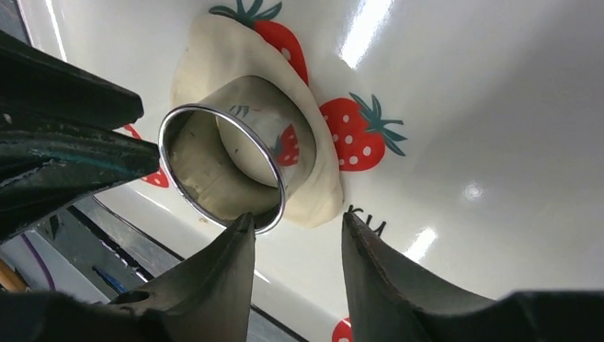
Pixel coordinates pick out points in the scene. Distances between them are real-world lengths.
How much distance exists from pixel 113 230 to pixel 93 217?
0.094ft

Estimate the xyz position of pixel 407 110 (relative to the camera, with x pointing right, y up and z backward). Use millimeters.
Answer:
(37, 21, -141)

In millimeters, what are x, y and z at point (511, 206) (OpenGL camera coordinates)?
(73, -12, -137)

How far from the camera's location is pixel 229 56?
6.66 inches

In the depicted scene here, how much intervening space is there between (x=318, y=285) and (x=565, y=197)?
0.445 feet

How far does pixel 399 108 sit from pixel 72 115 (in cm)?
11.6

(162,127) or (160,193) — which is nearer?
(162,127)

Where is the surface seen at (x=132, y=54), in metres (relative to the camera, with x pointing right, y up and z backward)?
(-0.089, 0.061, -0.209)

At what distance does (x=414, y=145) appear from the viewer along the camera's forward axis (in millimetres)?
146

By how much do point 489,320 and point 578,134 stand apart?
10.2 cm

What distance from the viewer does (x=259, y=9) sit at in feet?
0.501

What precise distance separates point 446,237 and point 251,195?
3.49 inches

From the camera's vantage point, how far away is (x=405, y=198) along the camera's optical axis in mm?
161

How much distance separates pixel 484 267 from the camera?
0.513ft

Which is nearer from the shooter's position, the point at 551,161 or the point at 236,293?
the point at 236,293

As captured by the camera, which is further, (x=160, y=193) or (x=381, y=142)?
(x=160, y=193)

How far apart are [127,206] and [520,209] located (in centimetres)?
27.3

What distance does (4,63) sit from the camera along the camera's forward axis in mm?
115

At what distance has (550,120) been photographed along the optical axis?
0.117 meters

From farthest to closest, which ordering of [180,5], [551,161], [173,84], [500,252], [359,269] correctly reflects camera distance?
[173,84] → [180,5] → [500,252] → [551,161] → [359,269]

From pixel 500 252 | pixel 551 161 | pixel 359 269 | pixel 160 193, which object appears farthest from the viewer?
pixel 160 193

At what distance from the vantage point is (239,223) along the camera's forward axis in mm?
128

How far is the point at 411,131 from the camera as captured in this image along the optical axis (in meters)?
0.144
